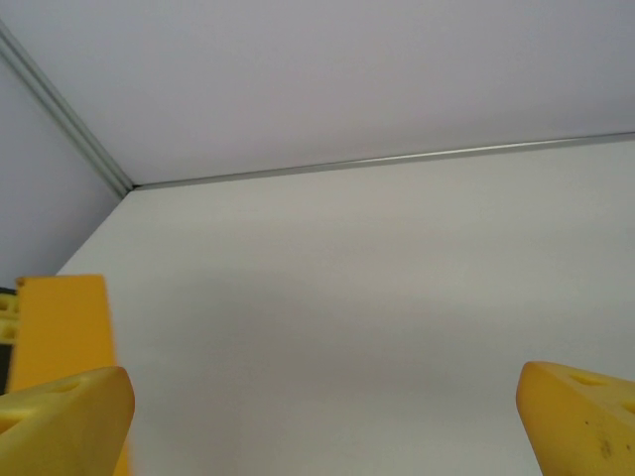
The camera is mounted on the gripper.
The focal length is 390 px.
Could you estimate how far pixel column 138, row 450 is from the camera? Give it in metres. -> Estimated at 0.387 m.
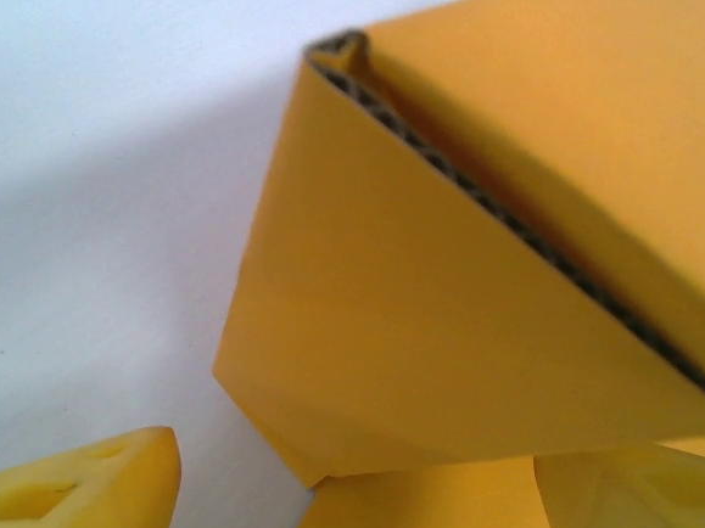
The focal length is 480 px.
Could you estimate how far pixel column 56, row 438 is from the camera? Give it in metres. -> Estimated at 0.112 m.
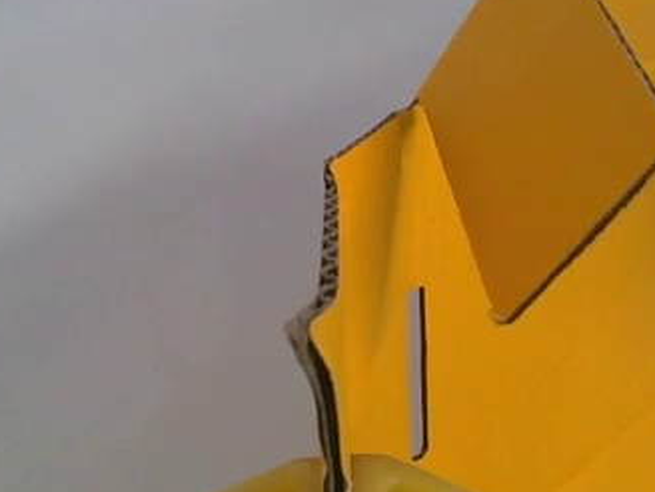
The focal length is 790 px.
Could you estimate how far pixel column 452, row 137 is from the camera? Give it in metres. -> Estimated at 0.117 m.
